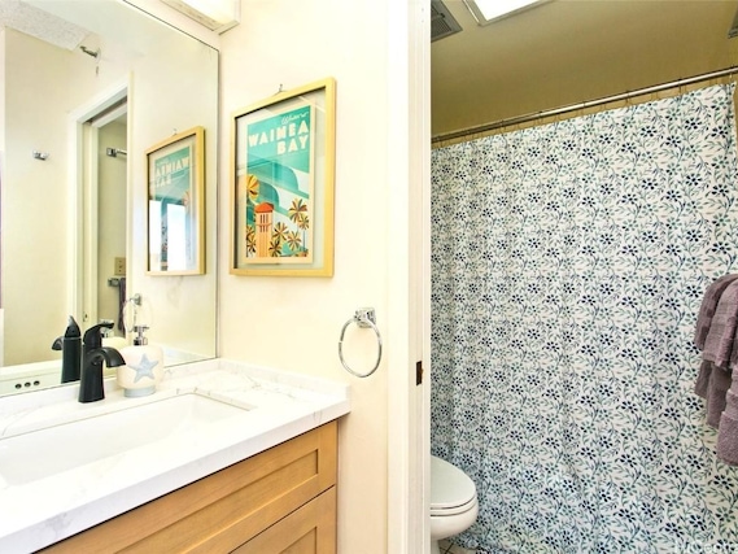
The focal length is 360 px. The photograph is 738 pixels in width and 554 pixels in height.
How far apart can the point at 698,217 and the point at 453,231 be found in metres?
0.87

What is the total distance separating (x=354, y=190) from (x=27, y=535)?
0.90m

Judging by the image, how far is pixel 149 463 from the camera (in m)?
0.63

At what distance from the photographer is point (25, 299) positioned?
3.14 feet

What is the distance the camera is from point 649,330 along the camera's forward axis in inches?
52.8

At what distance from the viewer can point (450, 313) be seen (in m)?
1.76

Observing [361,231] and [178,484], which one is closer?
[178,484]

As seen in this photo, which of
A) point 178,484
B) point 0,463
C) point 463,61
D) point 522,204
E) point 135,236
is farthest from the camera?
point 463,61

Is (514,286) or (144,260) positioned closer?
(144,260)

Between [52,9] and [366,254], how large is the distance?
43.5 inches

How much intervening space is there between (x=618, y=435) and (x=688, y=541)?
371 mm

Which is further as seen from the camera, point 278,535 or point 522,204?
point 522,204

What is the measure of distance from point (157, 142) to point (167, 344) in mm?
703

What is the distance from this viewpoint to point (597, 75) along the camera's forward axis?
2.06 meters

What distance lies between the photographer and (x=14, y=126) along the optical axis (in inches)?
37.0

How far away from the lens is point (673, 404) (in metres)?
1.30

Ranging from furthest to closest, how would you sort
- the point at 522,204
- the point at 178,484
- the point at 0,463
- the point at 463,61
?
the point at 463,61
the point at 522,204
the point at 0,463
the point at 178,484

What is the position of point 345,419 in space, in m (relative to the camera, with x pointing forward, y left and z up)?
(1.02, 0.07, -0.40)

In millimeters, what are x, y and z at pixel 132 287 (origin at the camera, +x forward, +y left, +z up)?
(1181, 769, -34)

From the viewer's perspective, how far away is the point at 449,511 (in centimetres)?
128

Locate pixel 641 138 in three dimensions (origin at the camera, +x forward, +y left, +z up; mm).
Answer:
(1359, -1007, 514)

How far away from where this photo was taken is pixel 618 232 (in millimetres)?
1396

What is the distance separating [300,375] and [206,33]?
1281 mm
